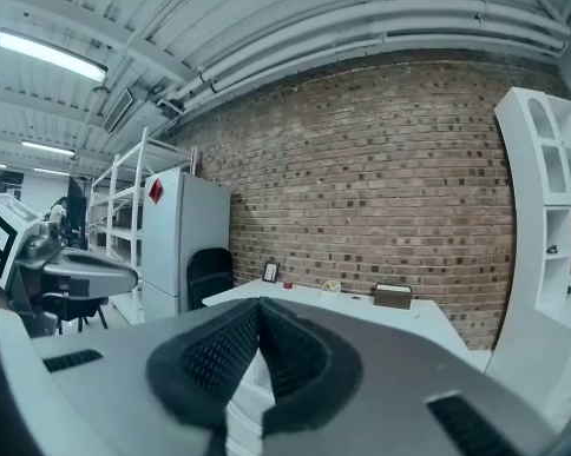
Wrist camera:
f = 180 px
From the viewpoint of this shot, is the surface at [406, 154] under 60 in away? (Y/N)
Y
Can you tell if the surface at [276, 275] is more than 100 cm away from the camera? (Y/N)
Y
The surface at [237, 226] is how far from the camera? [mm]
1481 mm
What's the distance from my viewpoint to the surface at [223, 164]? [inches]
61.2 in
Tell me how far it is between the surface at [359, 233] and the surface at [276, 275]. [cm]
64.1 cm
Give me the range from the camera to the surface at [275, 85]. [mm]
1332 mm
